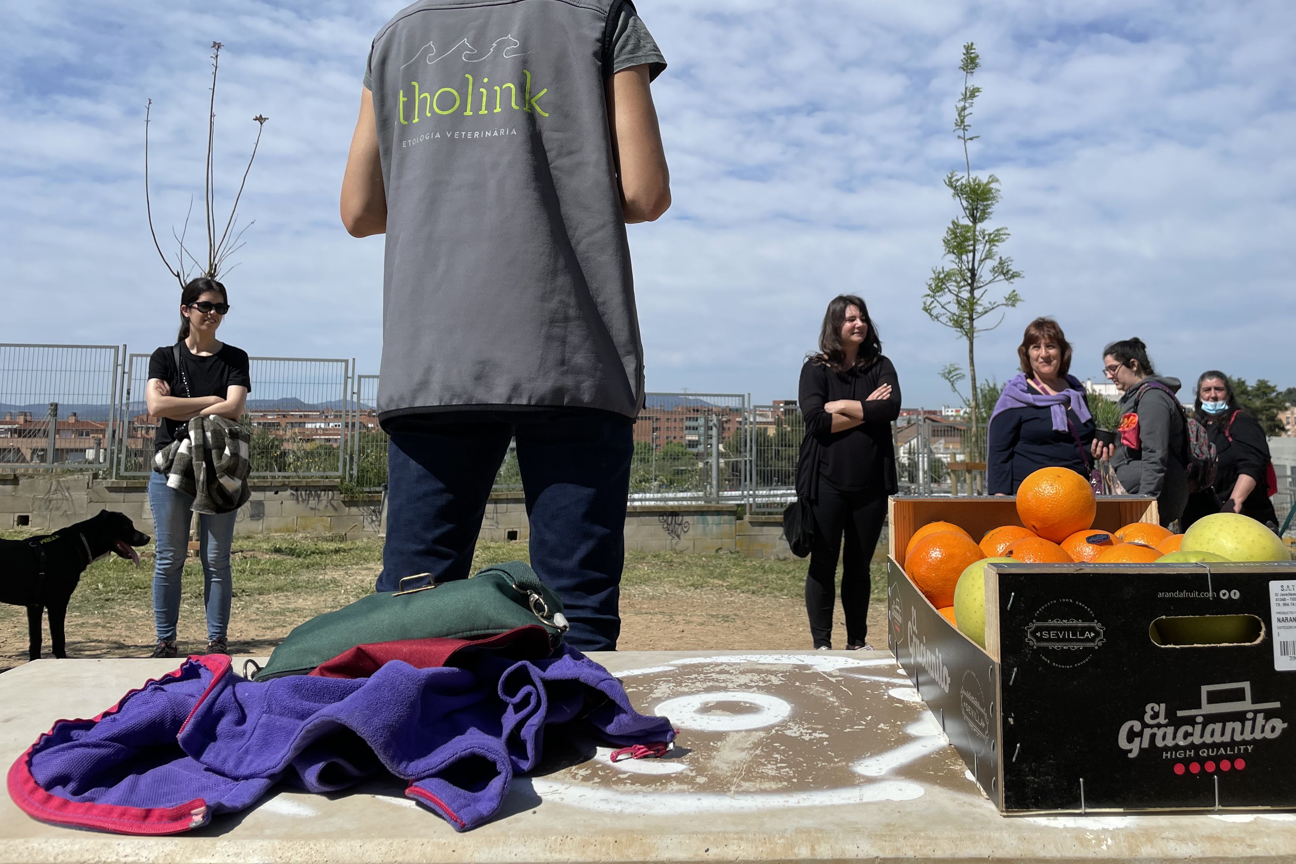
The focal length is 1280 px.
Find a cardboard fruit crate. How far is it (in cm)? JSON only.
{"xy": [1164, 678], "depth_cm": 94.5}
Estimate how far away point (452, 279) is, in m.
1.31
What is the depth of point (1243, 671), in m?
0.95
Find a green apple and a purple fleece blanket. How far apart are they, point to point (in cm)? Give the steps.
Green apple: at (1235, 538), depth ≈ 109.4 cm
Purple fleece blanket: at (314, 739), depth ≈ 96.6 cm
Gap across the image ≈ 75.7 cm
Depth gap = 109.4 - 96.6 = 12.8 cm
Distance = sqrt(gap across the image^2 + depth gap^2) = sqrt(75.7^2 + 12.8^2) = 76.8 cm
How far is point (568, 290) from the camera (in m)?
1.31
